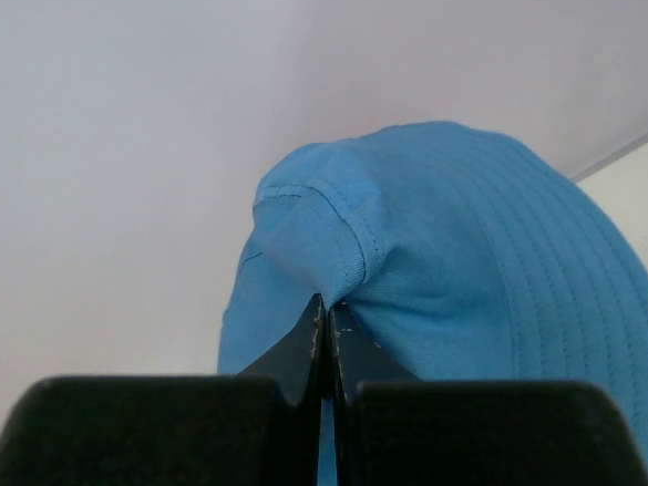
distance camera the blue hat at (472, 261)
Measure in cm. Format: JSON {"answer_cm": 16.8}
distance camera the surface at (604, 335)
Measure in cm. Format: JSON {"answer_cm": 15.3}
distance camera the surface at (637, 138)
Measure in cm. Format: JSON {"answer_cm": 54.6}
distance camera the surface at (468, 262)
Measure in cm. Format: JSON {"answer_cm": 16.6}
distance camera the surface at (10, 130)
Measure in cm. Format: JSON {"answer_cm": 32.6}
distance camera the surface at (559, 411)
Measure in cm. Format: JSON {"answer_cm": 3.2}
